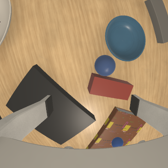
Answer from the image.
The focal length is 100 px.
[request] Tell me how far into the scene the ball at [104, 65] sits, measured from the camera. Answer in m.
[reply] Roughly 0.192 m.
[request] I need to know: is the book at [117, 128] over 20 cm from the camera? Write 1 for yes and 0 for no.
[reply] 1
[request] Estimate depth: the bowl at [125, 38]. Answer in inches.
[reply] About 8.5 in.
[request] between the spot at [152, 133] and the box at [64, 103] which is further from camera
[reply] The spot at [152, 133] is more distant.
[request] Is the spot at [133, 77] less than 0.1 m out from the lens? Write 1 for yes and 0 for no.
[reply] 0
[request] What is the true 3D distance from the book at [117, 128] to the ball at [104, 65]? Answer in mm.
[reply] Roughly 207 mm in a straight line.
